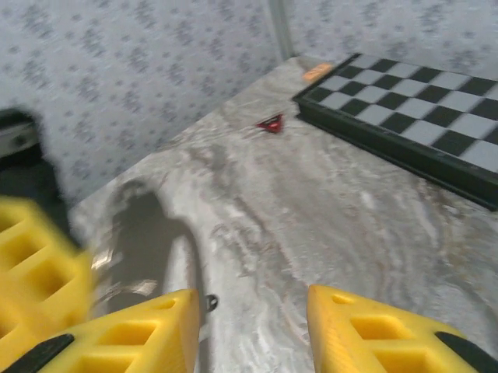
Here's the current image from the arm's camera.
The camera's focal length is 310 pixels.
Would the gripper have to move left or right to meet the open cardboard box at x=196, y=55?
I can't spot any open cardboard box.
